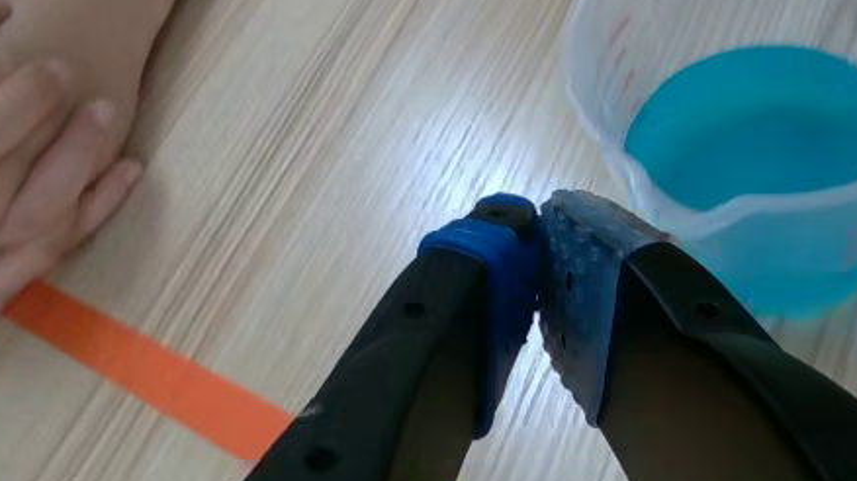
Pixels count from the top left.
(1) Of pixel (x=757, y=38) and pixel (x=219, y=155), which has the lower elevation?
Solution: pixel (x=219, y=155)
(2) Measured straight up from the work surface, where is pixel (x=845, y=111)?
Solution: 29 mm
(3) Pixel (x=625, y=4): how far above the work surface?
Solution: 70 mm
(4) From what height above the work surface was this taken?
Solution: 226 mm
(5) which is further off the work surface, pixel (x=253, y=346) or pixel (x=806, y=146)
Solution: pixel (x=806, y=146)
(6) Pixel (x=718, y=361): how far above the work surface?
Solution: 149 mm
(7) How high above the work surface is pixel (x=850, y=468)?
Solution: 155 mm
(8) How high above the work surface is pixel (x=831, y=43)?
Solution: 34 mm
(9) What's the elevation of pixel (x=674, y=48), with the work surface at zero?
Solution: 40 mm
